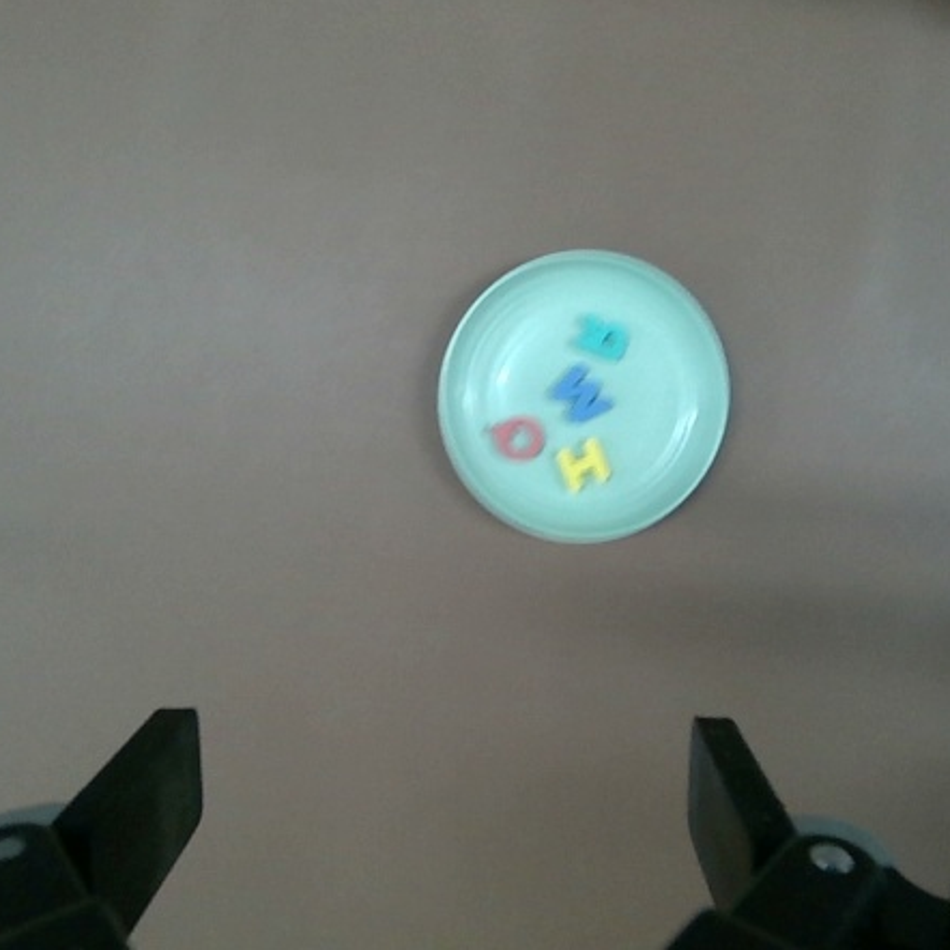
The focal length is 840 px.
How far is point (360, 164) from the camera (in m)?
0.59
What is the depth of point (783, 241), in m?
0.60
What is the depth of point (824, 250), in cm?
59.8
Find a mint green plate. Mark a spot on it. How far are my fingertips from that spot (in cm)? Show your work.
Where the fingertips would meet: at (446, 758), depth ≈ 16.4 cm
Mint green plate: at (585, 347), depth ≈ 59.5 cm
Ahead = object depth - fingertip depth = 59.5 - 16.4 = 43.1 cm
Right of the fingertips ≈ 7.2 cm
Down from the fingertips ≈ -13.1 cm
Straight-line distance = √(ahead² + right² + down²) = √(43.1² + 7.2² + (-13.1)²) = 45.6 cm
